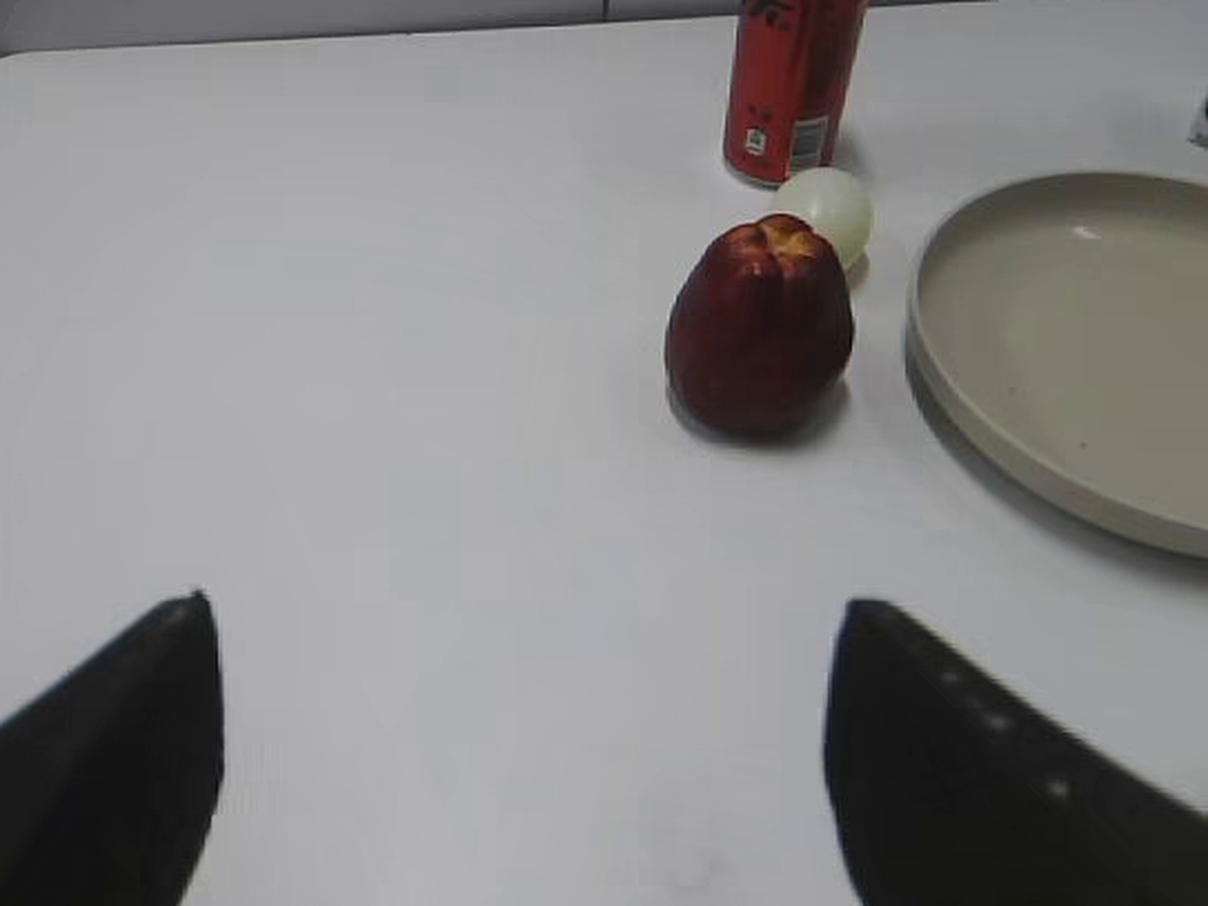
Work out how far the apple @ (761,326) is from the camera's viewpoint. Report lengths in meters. 0.42 meters
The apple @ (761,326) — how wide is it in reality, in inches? 3 inches
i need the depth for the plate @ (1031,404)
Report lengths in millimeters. 458 millimeters
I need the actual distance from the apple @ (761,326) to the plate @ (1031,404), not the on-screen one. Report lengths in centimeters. 13 centimeters
